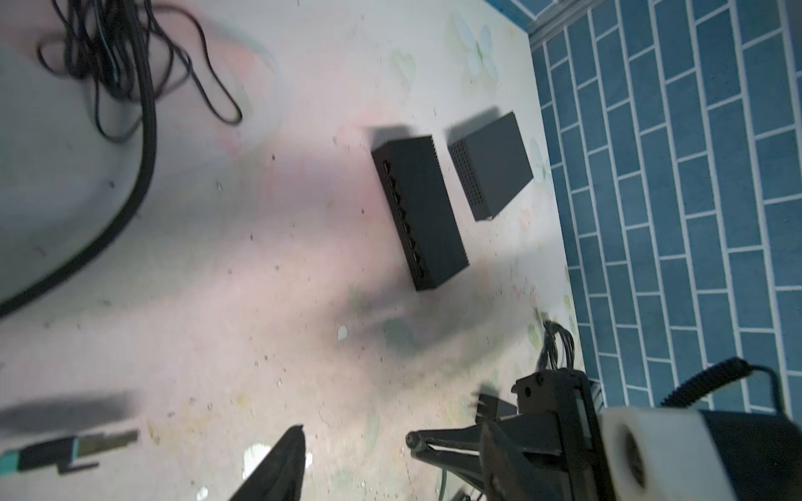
If someone meant to list the teal-booted Ethernet plug at 82,447 and the network switch at 427,208 from right to left but mistakenly went left to right, which would they name first, the network switch at 427,208 or the teal-booted Ethernet plug at 82,447?
the teal-booted Ethernet plug

Suppose the network switch at 427,208 is rotated so it points at the teal-booted Ethernet plug at 82,447. Does it then point left or right in the camera's view?
left

